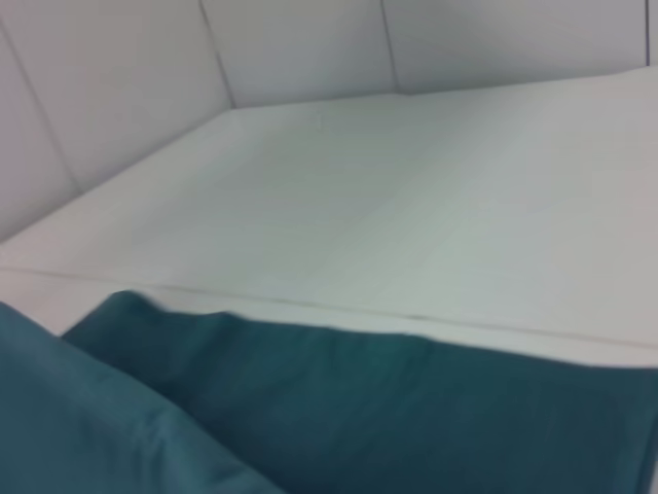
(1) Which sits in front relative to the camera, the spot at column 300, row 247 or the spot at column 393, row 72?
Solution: The spot at column 300, row 247
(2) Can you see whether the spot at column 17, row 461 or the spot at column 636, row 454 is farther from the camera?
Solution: The spot at column 17, row 461
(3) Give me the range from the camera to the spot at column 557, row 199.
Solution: 59.7 cm
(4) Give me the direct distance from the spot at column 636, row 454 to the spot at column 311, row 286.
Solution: 31.5 cm
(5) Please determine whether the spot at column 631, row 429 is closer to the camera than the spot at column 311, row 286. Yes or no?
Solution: Yes
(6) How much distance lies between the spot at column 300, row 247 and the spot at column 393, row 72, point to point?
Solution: 50.6 cm
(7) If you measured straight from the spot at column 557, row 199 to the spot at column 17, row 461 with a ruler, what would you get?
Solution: 50.4 cm
